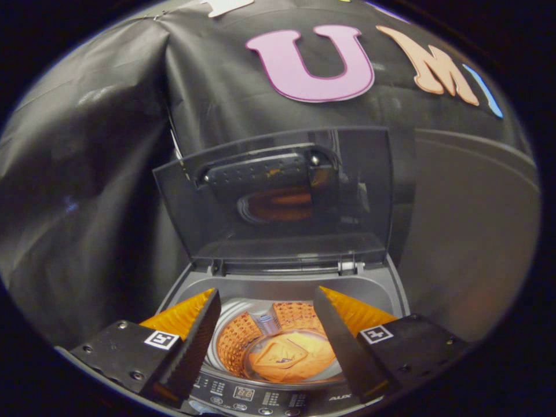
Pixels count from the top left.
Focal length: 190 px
Q1. What's the range from the camera to the washing machine at column 391, row 289?
A1. 21.5 centimetres

Q2. Depth of pixel column 342, row 257 from the viewer?
A2. 28.1 centimetres

Q3. Please tell me the depth of pixel column 348, row 89 as seen from the camera.
A3. 35.4 centimetres

Q4. What's the depth to pixel column 392, row 113?
A4. 35.2 centimetres

Q5. What's the distance from my viewpoint to pixel column 285, row 211?
A5. 27.6 centimetres

Q6. I need to know: is pixel column 403, row 103 nearer the camera than pixel column 183, row 158 is? True or false?
A6. false

Q7. Between the washing machine at column 391, row 289 and pixel column 392, row 113, what's the distance?
A7. 44.8 centimetres

Q8. How far away from the viewer does pixel column 405, row 263 sit?
A8. 48.1 centimetres

